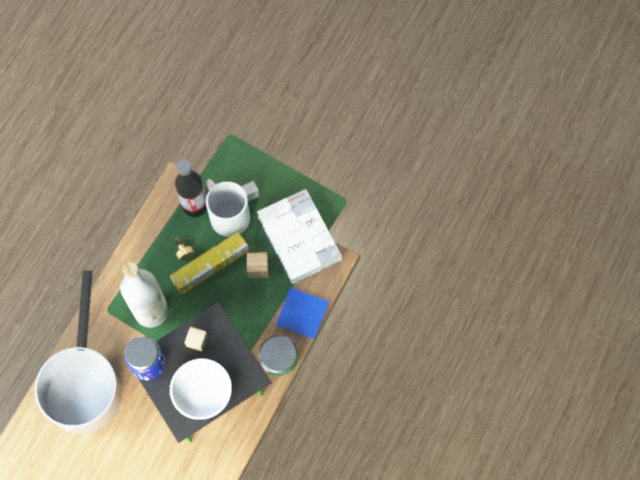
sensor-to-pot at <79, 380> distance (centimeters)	249
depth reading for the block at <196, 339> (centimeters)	233
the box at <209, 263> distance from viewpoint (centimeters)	254
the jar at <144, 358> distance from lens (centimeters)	226
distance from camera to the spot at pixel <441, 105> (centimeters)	376
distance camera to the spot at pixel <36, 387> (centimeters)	239
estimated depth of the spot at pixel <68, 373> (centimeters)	249
